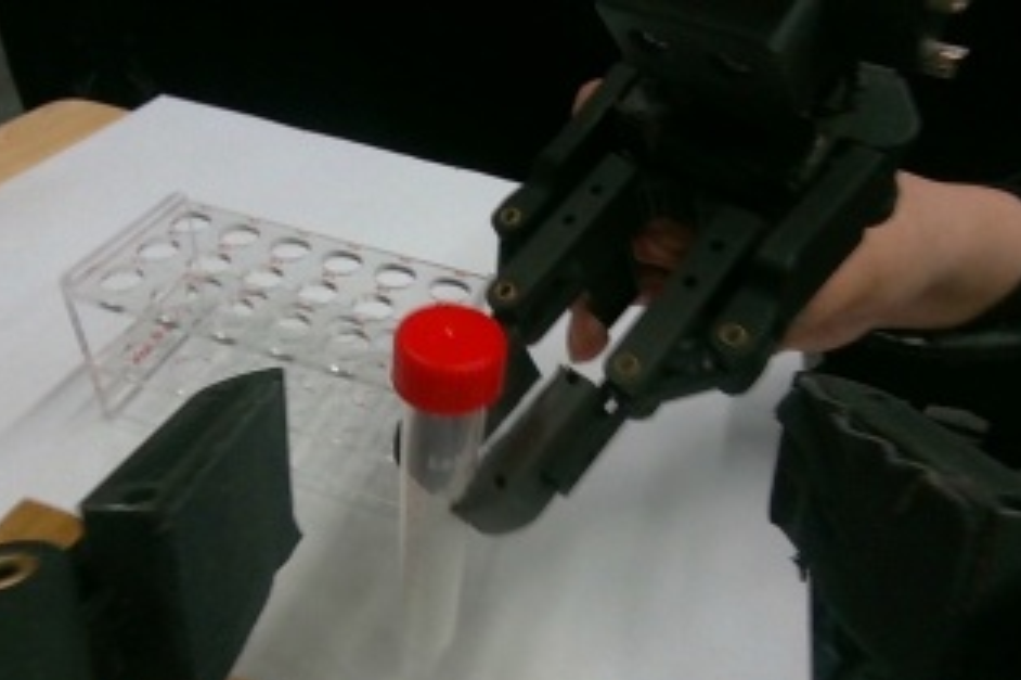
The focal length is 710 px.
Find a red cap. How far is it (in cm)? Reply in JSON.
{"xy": [450, 340], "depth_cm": 13.2}
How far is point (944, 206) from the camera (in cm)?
21.5
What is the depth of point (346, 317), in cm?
27.3
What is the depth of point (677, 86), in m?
0.168
